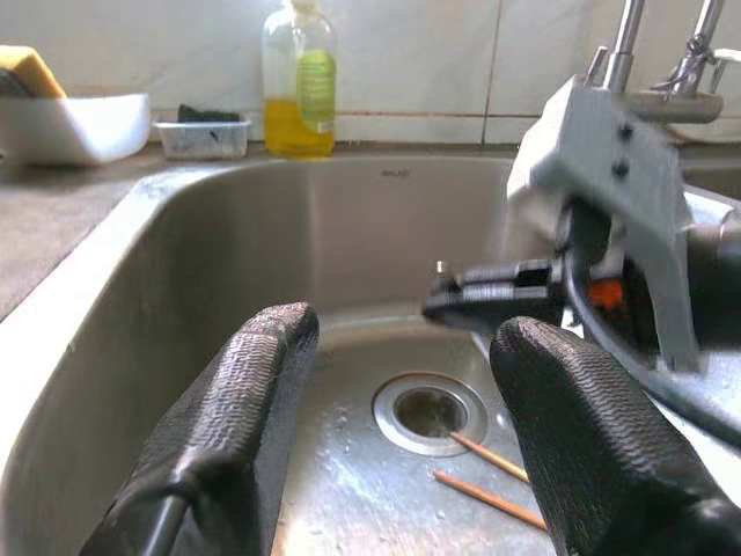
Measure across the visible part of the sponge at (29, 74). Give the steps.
Actual span: about 2.2 cm
Edge pixels: (22, 84), (42, 60)
Span in the image = sqrt((42 - 22)^2 + (84 - 60)^2) = 31 px
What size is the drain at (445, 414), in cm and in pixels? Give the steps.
Actual span: about 10.3 cm
Edge pixels: (374, 414), (485, 414)
Span in the image = 485 - 374 = 111 px
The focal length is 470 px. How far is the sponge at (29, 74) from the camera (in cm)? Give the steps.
Depth = focal length * actual span / span in the image = 470 * 2.2 / 31 = 33.4 cm
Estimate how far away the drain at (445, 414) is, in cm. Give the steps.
Depth = focal length * actual span / span in the image = 470 * 10.3 / 111 = 43.6 cm
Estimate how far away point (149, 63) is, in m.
0.441
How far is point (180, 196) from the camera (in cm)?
33.3
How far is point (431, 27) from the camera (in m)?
0.481
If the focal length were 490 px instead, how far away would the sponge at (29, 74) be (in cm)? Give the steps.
Depth = focal length * actual span / span in the image = 490 * 2.2 / 31 = 34.8 cm
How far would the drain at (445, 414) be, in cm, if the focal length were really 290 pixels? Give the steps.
Depth = focal length * actual span / span in the image = 290 * 10.3 / 111 = 26.9 cm
